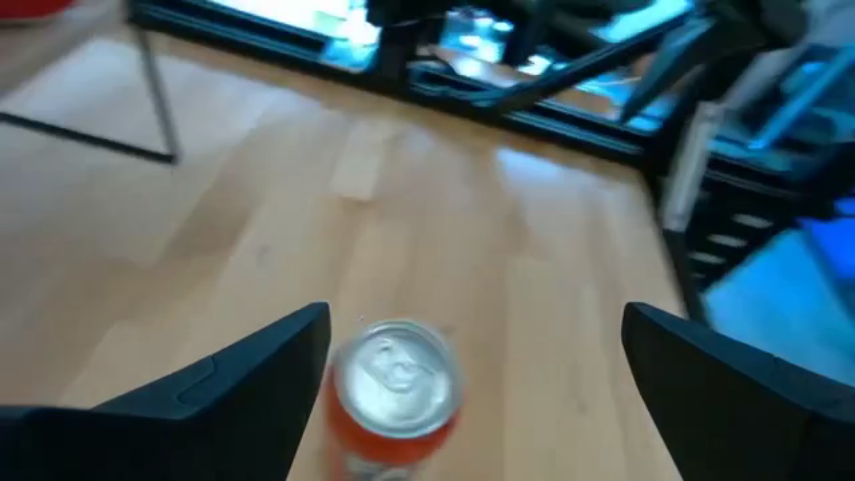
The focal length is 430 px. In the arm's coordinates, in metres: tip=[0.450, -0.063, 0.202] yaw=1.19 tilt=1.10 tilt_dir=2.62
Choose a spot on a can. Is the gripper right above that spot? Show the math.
Can: pixel (393, 394)
Going straight down, the gripper lands at: (396, 441)
Offset right in the image ≈ -0.002 m
Offset up in the image ≈ 0.019 m
Image right, in the arm's axes = (cos(yaw), sin(yaw)) = (cos(1.19), sin(1.19)) = (0.372, 0.928)
Image up, in the arm's axes = (-sin(yaw), cos(yaw)) = (-0.928, 0.372)
Move = offset right × image right + offset up × image up = -0.002 × (0.372, 0.928) + 0.019 × (-0.928, 0.372) = (-0.018, 0.005) m
Target = tip + move = (0.450, -0.063) + (-0.018, 0.005) = (0.432, -0.058) m
Length of the move = √((-0.018)² + 0.005²) = 0.019 m
Lined up (within 0.02 m)? 0.019 < 0.02, so yes
